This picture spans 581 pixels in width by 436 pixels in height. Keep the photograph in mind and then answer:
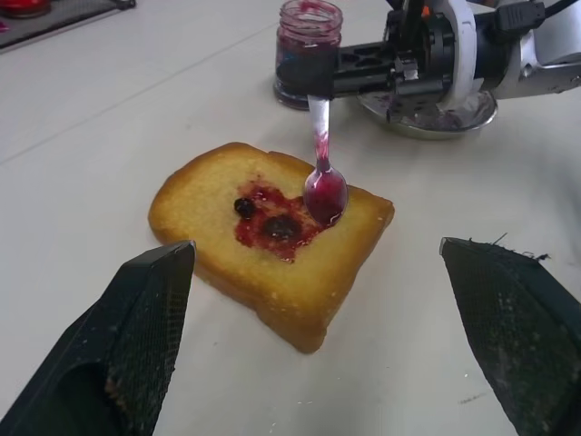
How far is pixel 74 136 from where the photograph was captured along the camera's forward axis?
0.956 ft

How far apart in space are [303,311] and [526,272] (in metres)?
0.12

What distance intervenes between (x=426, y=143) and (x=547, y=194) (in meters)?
0.10

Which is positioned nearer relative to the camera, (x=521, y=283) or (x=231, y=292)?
(x=521, y=283)

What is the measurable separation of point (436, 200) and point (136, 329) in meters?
0.25

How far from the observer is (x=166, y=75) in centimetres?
36.2

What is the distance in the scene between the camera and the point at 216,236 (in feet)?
0.68

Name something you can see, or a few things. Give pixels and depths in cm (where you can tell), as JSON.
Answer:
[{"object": "spoon", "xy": [325, 189]}, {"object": "dark red jam", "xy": [270, 221], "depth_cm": 21.6}]

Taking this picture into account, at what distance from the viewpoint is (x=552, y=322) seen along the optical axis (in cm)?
6.1

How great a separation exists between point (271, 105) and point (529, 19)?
210 millimetres

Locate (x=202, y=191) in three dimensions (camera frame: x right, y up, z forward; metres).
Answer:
(-0.056, 0.019, 0.231)

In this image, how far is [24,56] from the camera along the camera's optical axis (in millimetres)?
366

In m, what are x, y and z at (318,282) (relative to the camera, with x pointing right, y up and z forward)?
(0.015, -0.033, 0.191)

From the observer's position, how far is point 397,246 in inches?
9.57

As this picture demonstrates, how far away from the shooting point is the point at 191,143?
0.30m

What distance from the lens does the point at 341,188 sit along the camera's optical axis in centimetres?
21.4

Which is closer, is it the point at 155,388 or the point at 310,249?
the point at 155,388

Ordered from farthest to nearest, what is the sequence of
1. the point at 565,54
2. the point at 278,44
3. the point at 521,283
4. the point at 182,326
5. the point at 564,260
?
the point at 278,44 → the point at 564,260 → the point at 565,54 → the point at 182,326 → the point at 521,283
